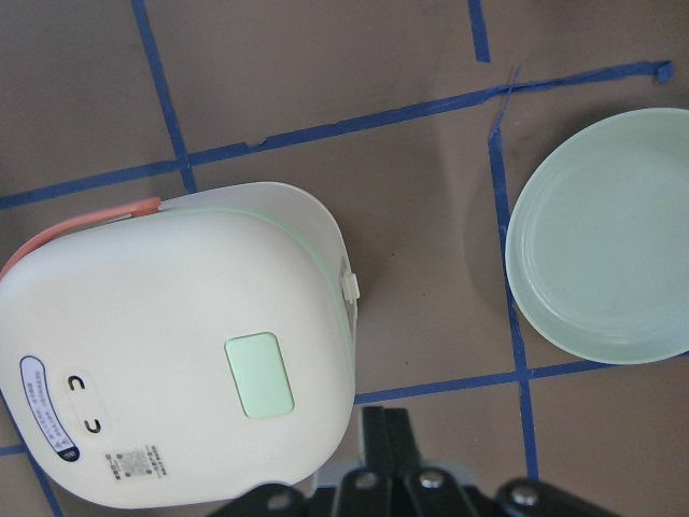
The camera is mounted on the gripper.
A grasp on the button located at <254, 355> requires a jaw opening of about 2.5 centimetres.
